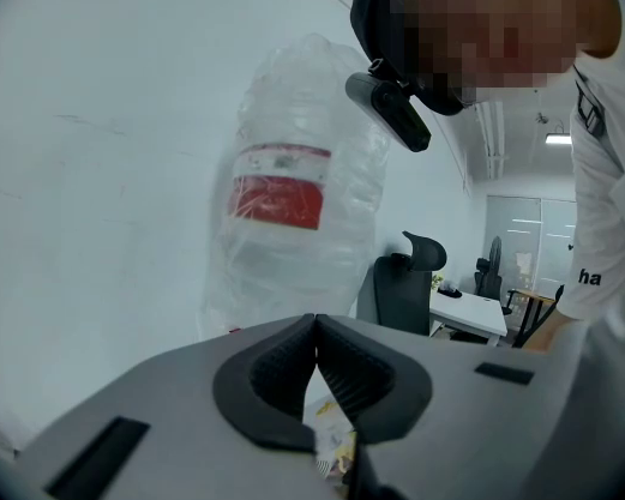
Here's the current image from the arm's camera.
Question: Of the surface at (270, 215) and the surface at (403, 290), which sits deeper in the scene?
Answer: the surface at (403, 290)

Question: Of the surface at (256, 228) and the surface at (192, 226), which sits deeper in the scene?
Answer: the surface at (192, 226)

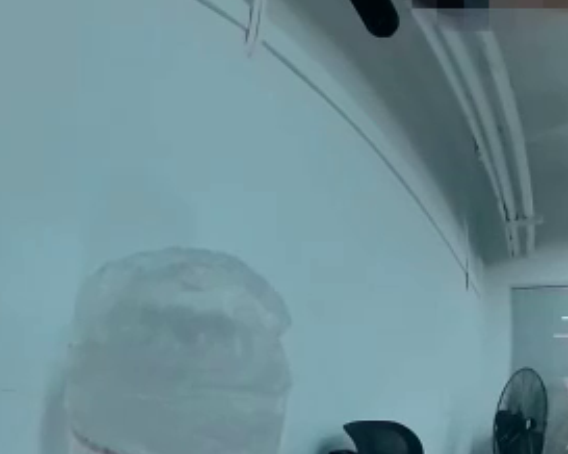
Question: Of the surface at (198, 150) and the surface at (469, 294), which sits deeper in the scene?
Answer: the surface at (469, 294)

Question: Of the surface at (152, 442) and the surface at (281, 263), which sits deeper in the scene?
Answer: the surface at (281, 263)

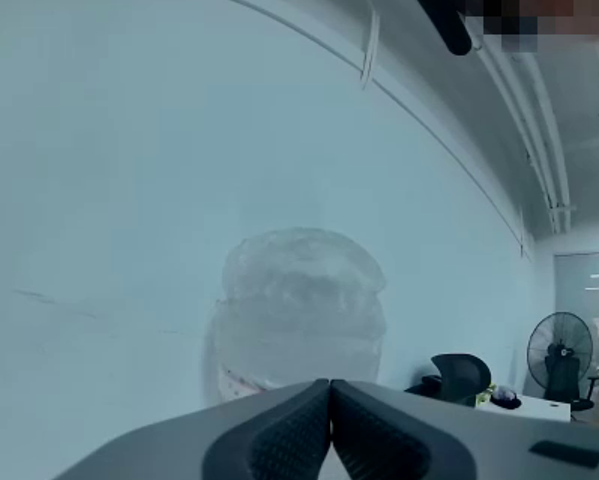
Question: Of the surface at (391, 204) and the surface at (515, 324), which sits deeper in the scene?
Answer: the surface at (515, 324)

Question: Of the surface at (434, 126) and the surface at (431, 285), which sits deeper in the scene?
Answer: the surface at (434, 126)

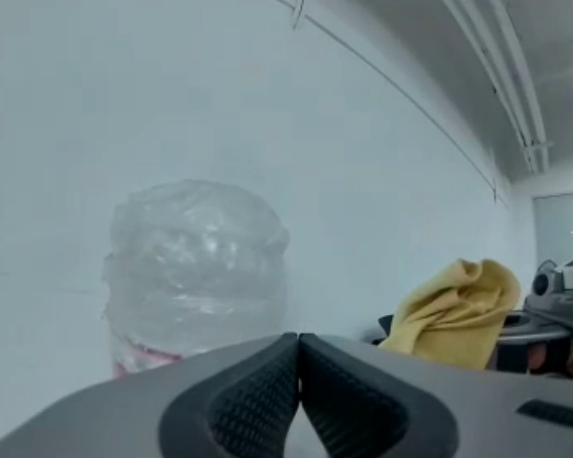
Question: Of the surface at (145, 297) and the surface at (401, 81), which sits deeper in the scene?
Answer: the surface at (401, 81)

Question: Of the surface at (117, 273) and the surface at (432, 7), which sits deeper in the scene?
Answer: the surface at (432, 7)

